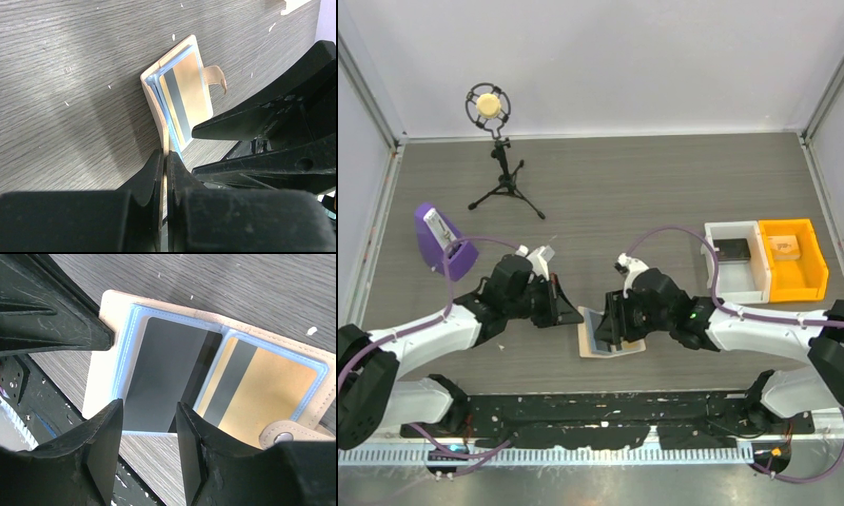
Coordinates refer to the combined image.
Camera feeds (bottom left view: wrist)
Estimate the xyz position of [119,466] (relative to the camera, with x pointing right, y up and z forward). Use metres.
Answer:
(-0.054, -0.095, 0.244)

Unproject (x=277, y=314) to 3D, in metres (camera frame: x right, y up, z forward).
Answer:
(0.067, 0.040, 0.144)

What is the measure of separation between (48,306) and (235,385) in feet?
0.412

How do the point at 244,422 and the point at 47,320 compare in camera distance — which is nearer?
the point at 47,320

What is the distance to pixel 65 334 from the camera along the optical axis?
0.128m

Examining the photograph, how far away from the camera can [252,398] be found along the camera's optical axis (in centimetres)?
15.5

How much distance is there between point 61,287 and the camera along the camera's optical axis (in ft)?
0.380

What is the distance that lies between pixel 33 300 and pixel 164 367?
0.083 meters

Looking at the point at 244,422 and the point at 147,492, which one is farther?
the point at 147,492

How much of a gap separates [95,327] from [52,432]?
0.767 feet

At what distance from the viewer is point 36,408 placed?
31.1cm

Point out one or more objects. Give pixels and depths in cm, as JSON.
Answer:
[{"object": "gold credit card", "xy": [269, 388], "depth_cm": 14.8}, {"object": "grey card", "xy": [164, 370], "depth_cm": 14.8}, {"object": "card holder", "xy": [109, 323], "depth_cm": 13.0}]

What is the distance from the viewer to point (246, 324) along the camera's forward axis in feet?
0.498

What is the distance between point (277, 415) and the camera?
148 mm

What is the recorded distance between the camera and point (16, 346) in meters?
0.124

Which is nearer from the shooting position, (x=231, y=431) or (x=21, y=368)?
(x=231, y=431)

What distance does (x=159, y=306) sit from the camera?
128mm

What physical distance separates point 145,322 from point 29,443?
12.67 inches
